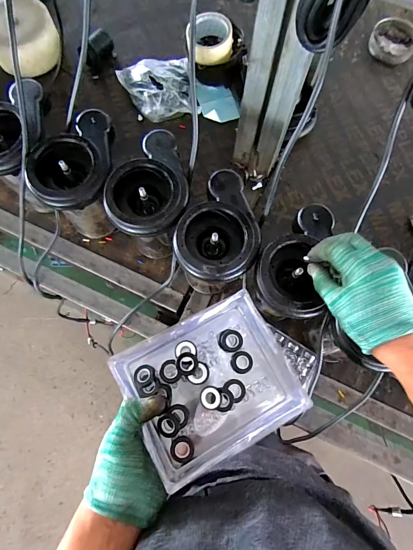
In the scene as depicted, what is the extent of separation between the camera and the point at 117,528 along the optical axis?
318 millimetres

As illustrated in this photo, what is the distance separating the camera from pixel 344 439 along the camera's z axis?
22.41 inches

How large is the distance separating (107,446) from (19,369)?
126.1 cm

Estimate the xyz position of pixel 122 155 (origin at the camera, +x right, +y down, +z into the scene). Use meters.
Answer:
(-0.176, -0.252, 0.705)

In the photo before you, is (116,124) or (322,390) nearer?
(322,390)

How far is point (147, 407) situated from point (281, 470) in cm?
23.7

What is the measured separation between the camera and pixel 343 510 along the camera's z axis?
0.37 meters

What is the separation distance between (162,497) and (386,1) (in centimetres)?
108.4

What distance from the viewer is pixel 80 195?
1.611 feet

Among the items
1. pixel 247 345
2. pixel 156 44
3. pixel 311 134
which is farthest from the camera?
pixel 156 44

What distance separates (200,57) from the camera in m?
0.67

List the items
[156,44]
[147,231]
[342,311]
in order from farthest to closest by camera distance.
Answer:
[156,44] > [147,231] > [342,311]

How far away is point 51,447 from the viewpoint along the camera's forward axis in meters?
1.25

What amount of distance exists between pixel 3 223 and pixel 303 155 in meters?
0.63

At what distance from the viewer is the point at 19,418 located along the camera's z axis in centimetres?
130.8

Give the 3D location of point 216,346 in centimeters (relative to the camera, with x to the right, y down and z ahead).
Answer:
(1.2, 8.6, 40.0)

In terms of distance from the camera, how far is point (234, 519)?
31.8cm

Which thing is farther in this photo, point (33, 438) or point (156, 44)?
point (33, 438)

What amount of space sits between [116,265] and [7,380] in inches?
40.98

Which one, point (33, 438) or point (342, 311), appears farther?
point (33, 438)

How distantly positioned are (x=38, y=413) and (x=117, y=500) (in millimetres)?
1196

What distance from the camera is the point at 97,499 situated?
12.43 inches

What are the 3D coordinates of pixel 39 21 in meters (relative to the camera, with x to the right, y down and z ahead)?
(-0.359, -0.544, 0.718)
